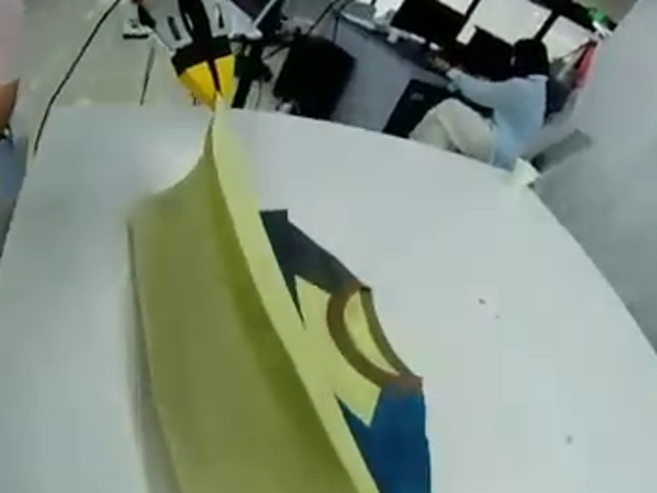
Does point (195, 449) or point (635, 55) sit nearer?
point (195, 449)

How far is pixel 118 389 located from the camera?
10.32 inches

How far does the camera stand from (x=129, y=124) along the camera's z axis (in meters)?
0.550

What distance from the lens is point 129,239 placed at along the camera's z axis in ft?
1.243

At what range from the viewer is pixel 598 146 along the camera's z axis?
82.55 inches

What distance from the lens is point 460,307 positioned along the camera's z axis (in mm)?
494

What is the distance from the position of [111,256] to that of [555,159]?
2202mm

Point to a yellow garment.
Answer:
[217,370]

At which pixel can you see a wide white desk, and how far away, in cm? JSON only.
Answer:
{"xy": [532, 352], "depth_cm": 48.8}

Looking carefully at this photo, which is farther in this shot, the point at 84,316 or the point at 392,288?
the point at 392,288

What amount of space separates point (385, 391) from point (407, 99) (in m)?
2.131

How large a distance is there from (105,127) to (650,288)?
276.3cm

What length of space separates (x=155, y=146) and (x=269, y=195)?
18.9 centimetres

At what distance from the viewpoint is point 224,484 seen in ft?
0.631

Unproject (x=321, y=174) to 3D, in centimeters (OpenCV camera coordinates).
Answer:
(-1.1, -11.3, 61.3)

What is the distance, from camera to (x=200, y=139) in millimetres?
575

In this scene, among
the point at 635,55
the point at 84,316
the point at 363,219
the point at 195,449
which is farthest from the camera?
the point at 635,55

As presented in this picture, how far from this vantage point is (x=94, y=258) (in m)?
0.345

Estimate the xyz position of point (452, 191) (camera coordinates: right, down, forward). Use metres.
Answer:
(0.247, -0.118, 0.773)
